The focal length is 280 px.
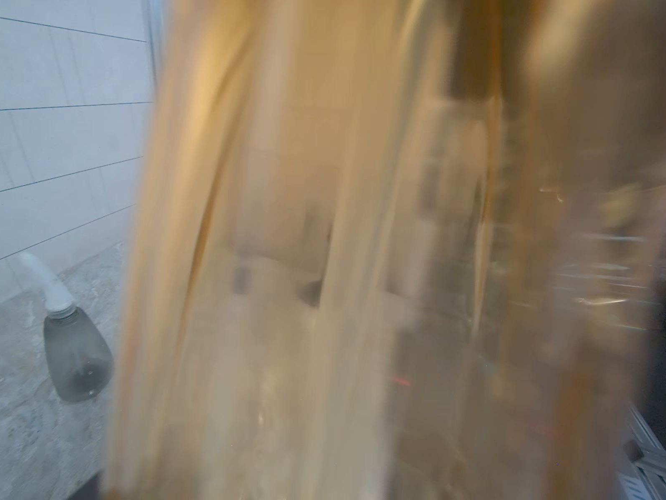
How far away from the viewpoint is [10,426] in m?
0.34

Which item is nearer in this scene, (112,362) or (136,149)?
(112,362)

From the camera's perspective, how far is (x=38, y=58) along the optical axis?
47.9 centimetres

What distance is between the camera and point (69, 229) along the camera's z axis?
2.005 feet

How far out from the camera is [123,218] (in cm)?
74.1

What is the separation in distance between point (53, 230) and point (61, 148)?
0.17 meters

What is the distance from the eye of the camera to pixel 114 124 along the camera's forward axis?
645 mm

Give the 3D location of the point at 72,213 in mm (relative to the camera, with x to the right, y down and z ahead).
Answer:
(-621, -82, 609)

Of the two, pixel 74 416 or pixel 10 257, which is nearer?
pixel 74 416

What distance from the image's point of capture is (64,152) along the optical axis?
559 mm

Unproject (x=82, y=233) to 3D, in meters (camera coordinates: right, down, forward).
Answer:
(-0.630, -0.039, 0.642)

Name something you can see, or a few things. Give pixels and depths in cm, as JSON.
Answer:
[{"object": "white nozzle", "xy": [48, 281], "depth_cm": 33.7}, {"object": "smoky grey bottle", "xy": [78, 354], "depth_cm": 41.5}]

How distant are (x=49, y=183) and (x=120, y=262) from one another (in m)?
0.21

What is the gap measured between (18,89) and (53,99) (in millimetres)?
56

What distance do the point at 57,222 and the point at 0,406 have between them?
38.7 cm

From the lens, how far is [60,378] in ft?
1.32

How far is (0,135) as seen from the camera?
455 millimetres
